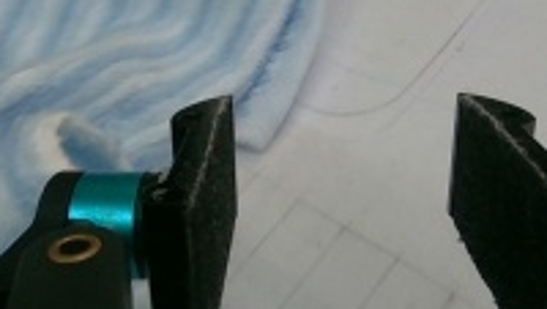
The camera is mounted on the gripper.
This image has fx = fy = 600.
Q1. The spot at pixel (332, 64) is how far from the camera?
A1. 23.3 cm

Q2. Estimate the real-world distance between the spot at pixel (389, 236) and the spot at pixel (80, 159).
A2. 11.1 cm

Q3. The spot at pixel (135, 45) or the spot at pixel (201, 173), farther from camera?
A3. the spot at pixel (135, 45)

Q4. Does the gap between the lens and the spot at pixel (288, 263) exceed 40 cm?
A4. no

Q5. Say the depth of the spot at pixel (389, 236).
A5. 18.6 cm

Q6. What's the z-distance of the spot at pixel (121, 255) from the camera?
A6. 6.8 cm

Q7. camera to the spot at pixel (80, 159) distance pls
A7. 21.3 cm

